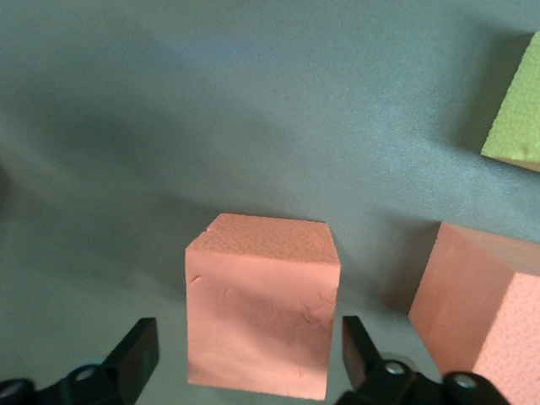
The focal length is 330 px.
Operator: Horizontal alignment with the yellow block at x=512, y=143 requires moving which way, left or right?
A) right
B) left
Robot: A)
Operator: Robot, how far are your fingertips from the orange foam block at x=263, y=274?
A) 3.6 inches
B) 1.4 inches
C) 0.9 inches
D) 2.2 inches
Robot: D)
